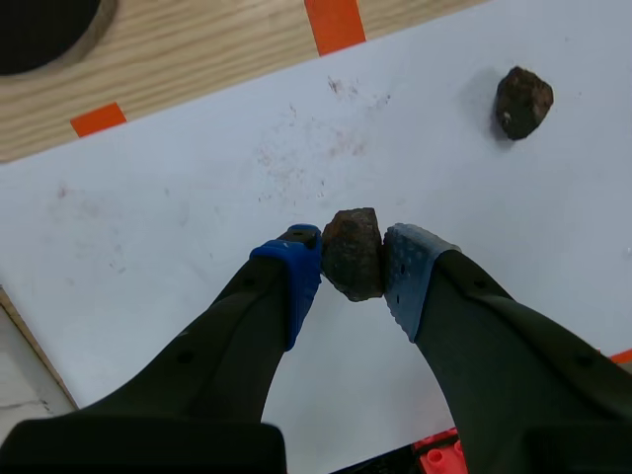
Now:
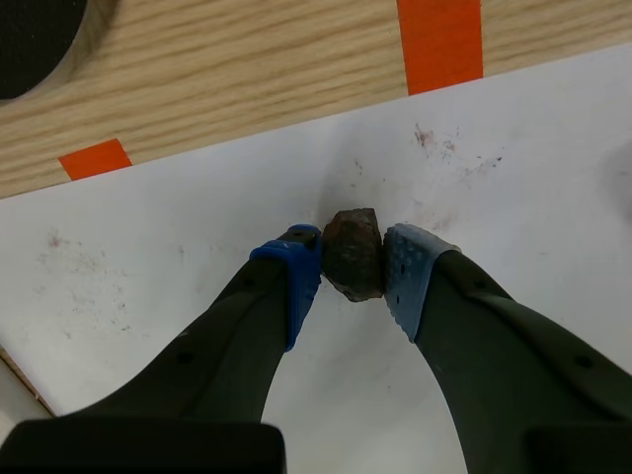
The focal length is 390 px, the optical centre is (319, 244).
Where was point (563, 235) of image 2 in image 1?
[445, 151]
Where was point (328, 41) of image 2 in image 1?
[261, 24]
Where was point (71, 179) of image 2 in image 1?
[79, 136]
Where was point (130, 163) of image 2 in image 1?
[126, 120]
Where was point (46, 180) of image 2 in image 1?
[60, 139]
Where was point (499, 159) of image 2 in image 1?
[388, 97]
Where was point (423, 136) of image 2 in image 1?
[334, 84]
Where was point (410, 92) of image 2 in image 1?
[320, 54]
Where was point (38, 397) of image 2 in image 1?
[39, 350]
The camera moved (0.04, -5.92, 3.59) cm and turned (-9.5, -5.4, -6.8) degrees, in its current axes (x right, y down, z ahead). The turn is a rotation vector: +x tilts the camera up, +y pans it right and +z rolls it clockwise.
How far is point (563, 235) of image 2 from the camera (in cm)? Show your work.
Same point in image 1: (445, 151)
Lens distortion: small
Without the rotation = (445, 151) rotated by (9.5, 5.4, 6.8) degrees = (510, 94)
Parallax in y = 94 - 235 = -141 px
Pixels from centre = 94 - 244 = -150 px
Depth = (focal length · move down - pixels from centre · move ahead) / parallax = (390 · (-5.92) - (-150) · 3.59) / (-141) = (-2308.8 - (-538.5)) / (-141) = -1770.3 / (-141) = 12.6 cm
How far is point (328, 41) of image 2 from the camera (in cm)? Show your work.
Same point in image 1: (261, 24)
Lens distortion: small
Without the rotation = (261, 24) rotated by (9.5, 5.4, 6.8) degrees = (327, -73)
Parallax in y = -73 - 41 = -114 px
Pixels from centre = -73 - 244 = -317 px
Depth = (focal length · move down - pixels from centre · move ahead) / parallax = (390 · (-5.92) - (-317) · 3.59) / (-114) = (-2308.8 - (-1138.03)) / (-114) = -1170.77 / (-114) = 10.3 cm
